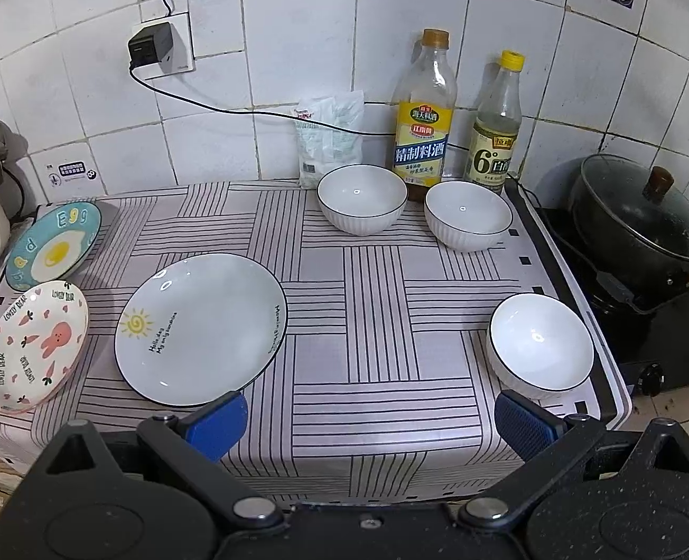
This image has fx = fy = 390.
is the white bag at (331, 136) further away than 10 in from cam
yes
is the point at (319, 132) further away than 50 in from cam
no
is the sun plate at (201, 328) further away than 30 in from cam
no
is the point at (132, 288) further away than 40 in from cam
no
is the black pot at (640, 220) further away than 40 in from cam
no
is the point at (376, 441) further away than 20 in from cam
no
